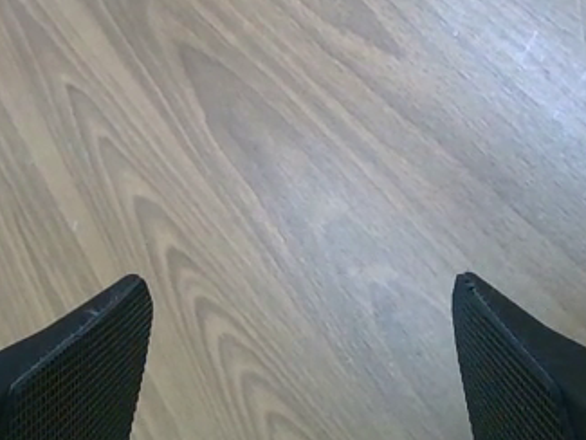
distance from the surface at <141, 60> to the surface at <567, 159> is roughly 219 millimeters
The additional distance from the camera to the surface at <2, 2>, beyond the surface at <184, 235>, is 118 millimeters.
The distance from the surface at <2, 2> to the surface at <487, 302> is 412 millimeters.
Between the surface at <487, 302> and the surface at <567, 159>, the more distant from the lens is the surface at <567, 159>.
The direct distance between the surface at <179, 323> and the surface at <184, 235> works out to 39 millimeters.
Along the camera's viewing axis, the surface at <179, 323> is 318 millimeters out.
